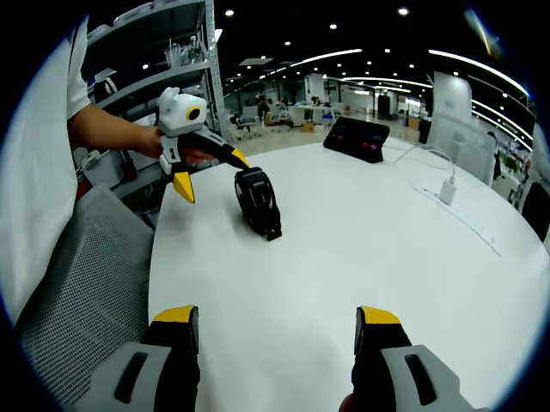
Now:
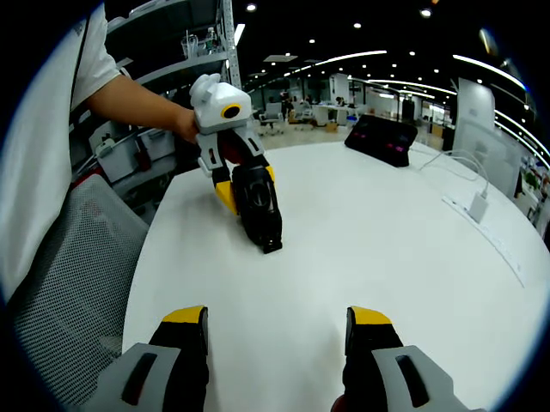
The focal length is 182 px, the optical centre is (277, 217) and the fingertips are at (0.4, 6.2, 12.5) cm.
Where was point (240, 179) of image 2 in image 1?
[242, 181]
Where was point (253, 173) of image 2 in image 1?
[255, 177]
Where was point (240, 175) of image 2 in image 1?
[242, 178]
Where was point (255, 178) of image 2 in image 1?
[257, 181]
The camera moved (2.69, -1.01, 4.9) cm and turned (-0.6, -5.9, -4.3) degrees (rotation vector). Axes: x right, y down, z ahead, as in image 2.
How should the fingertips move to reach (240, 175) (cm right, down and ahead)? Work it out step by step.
Same point in image 1: (242, 178)
Lens distortion: small
Without the rotation = (242, 178) rotated by (0.6, 5.9, 4.3) degrees = (264, 175)
Shift in x = 264 - 240 = 24 px
Pixels from centre = 264 - 277 = -13 px
Depth = (focal length · move right - pixels from centre · move ahead) / shift = (182 · 2.69 - (-13) · 4.9) / 24 = (489.58 - (-63.7)) / 24 = 553.28 / 24 = 23.1 cm
Right of the camera ≈ -4.9 cm
Down from the camera ≈ -5.6 cm
From the fingertips = (right, down, depth) - fingertips = (-4.9, -5.6, 23.1) - (0.4, 6.2, 12.5) = (-5.3, -11.8, 10.6) cm
Is that point where the fingertips would close? no
